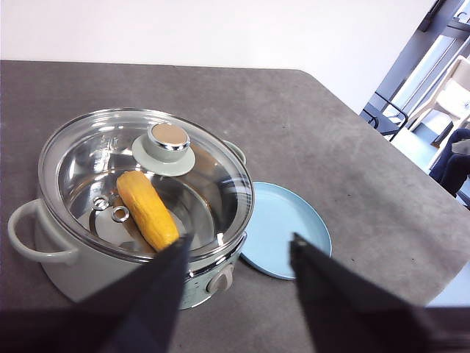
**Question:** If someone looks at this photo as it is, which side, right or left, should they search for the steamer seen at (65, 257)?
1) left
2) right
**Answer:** 1

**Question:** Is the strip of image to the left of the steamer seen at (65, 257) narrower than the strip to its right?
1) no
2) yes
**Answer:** 2

